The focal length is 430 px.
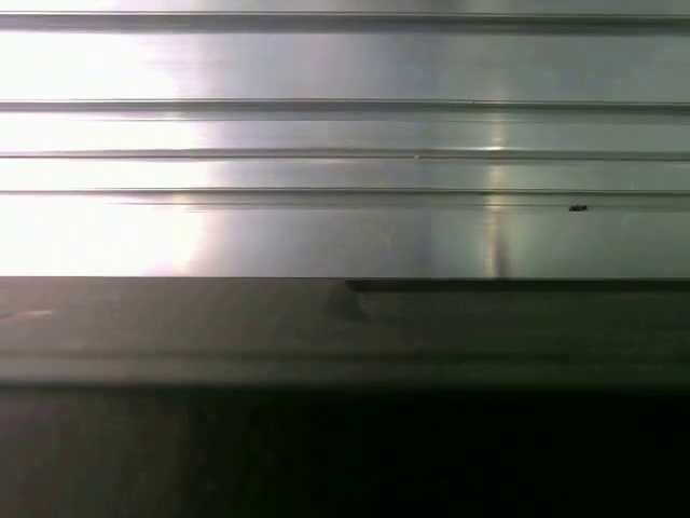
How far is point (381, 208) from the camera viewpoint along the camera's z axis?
20.3 cm

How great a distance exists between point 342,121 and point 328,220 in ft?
0.15

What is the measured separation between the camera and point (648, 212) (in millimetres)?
203

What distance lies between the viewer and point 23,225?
0.20 metres

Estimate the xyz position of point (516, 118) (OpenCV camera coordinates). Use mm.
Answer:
(79, -66, 193)

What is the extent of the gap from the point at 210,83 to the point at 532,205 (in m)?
0.16

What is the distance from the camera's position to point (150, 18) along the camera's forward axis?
0.19 m

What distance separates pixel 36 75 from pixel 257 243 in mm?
123

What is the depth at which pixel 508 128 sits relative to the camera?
193 millimetres

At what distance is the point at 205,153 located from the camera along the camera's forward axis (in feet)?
0.64

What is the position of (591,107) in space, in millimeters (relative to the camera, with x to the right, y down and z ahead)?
(113, -71, 192)

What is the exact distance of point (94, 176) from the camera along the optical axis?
7.63 inches

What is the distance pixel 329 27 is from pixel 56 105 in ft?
0.42

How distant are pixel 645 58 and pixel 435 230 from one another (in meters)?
0.12

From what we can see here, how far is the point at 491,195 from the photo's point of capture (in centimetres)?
20.1

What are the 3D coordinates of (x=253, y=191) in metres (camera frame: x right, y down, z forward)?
(-0.041, -0.033, 0.197)

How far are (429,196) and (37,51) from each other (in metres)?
0.19

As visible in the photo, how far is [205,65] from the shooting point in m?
0.19
